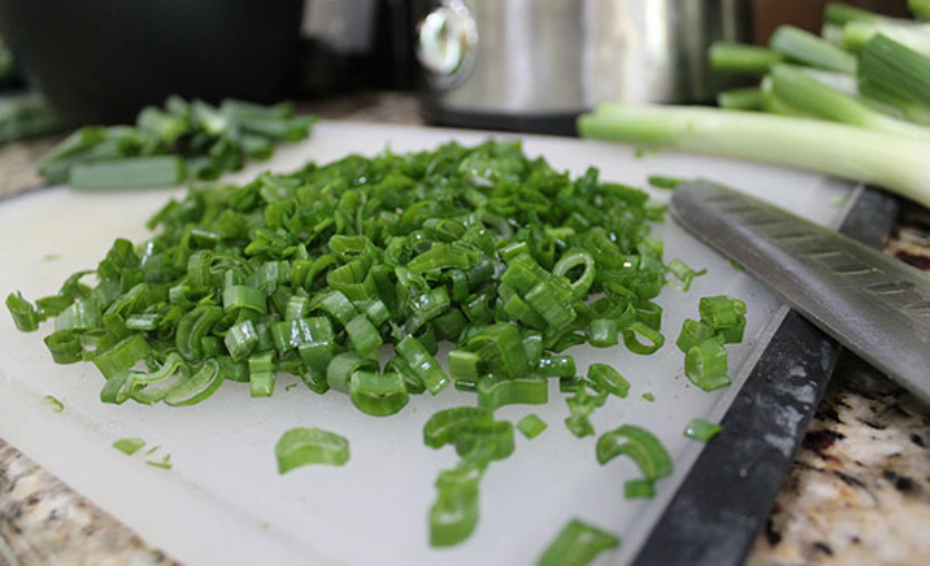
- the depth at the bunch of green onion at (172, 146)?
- It's about 0.398 metres away.
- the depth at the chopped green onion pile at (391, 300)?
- It's about 0.235 metres away.
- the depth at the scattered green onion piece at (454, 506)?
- It's about 0.186 metres away.
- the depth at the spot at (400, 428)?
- It's about 0.211 metres away.
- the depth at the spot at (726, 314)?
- It's about 0.225 metres away.
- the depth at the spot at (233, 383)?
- It's about 0.228 metres away.
